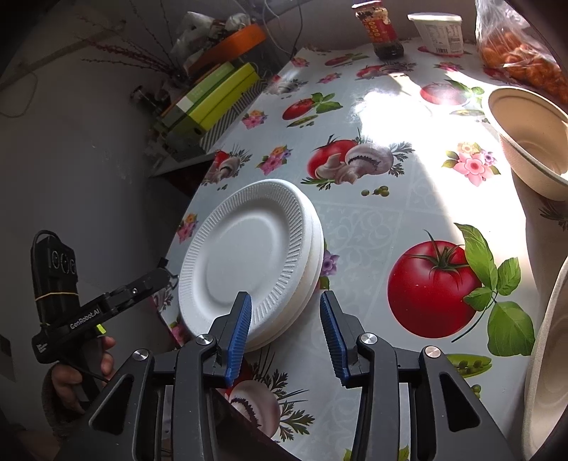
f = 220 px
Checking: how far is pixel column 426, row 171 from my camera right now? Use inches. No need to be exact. approximately 6 inches
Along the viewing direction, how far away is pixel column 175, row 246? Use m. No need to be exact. approximately 0.34 meters
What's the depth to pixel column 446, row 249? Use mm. approximately 121 millimeters
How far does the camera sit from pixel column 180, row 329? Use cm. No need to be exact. approximately 23 centimeters
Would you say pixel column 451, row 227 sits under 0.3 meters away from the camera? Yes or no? yes
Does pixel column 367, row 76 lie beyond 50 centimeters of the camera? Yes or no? no
